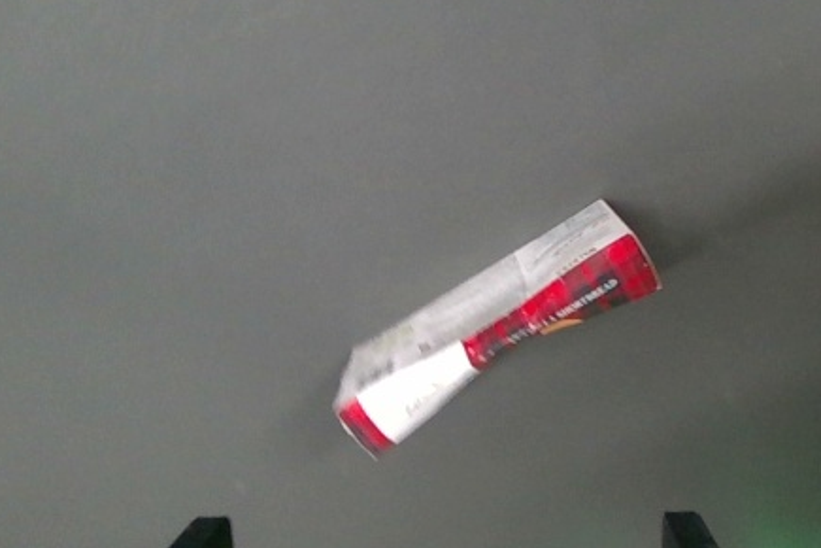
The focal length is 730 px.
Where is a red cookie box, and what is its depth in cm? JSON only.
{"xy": [501, 322], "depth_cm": 43.0}
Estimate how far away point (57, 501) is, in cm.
56.8
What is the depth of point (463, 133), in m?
0.50
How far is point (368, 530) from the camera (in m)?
0.59
